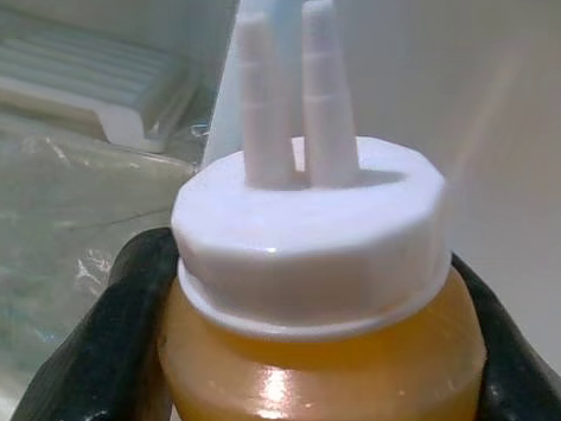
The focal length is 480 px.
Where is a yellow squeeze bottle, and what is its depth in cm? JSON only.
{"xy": [322, 349], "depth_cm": 5.5}
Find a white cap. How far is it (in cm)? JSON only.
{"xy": [313, 244], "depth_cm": 5.2}
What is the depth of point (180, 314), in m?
0.065
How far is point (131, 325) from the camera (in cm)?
6.2
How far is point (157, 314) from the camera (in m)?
0.066
